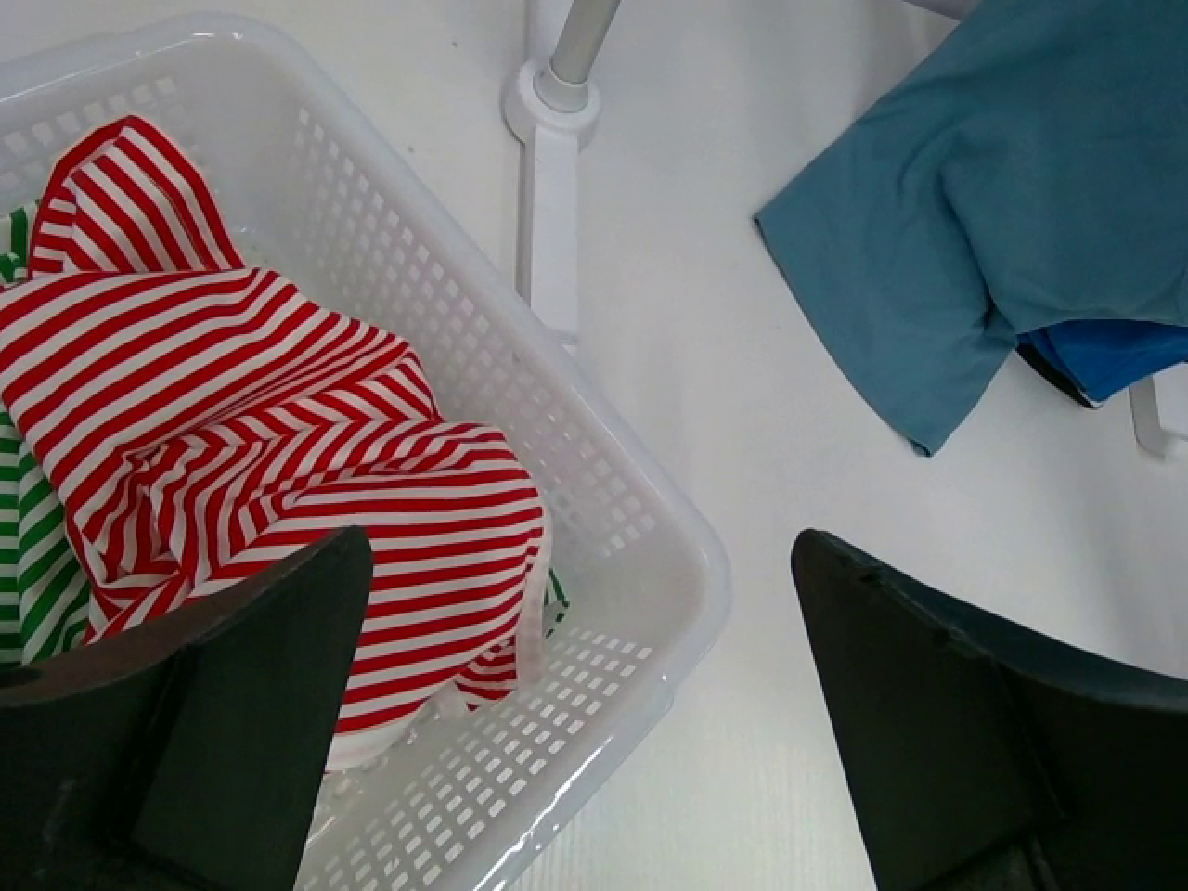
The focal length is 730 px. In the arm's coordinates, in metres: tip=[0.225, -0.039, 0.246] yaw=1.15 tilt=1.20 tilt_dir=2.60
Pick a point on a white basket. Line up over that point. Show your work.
White basket: pixel (455, 812)
Going straight down, the gripper lands at: (473, 615)
Offset right in the image ≈ 0.000 m
Offset up in the image ≈ -0.073 m
Image right, in the arm's axes = (cos(yaw), sin(yaw)) = (cos(1.15), sin(1.15)) = (0.408, 0.913)
Image up, in the arm's axes = (-sin(yaw), cos(yaw)) = (-0.913, 0.408)
Move = offset right * image right + offset up * image up = 0.000 * (0.408, 0.913) + (-0.073) * (-0.913, 0.408) = (0.067, -0.030) m
New position = tip + move = (0.225, -0.039) + (0.067, -0.030) = (0.292, -0.069) m
Length of the move = sqrt(0.067^2 + (-0.030)^2) = 0.073 m
Lined up before the move (within 0.02 m)? 0.073 >= 0.02, so no
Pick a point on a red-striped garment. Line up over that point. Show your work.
Red-striped garment: pixel (212, 418)
Going straight down, the gripper lands at: (473, 615)
Offset right in the image ≈ -0.102 m
Offset up in the image ≈ 0.065 m
Image right, in the arm's axes = (cos(yaw), sin(yaw)) = (cos(1.15), sin(1.15)) = (0.408, 0.913)
Image up, in the arm's axes = (-sin(yaw), cos(yaw)) = (-0.913, 0.408)
Move = offset right * image right + offset up * image up = -0.102 * (0.408, 0.913) + 0.065 * (-0.913, 0.408) = (-0.101, -0.067) m
New position = tip + move = (0.225, -0.039) + (-0.101, -0.067) = (0.124, -0.106) m
Length of the move = sqrt((-0.101)^2 + (-0.067)^2) = 0.121 m
Lined up before the move (within 0.02 m)? 0.121 >= 0.02, so no
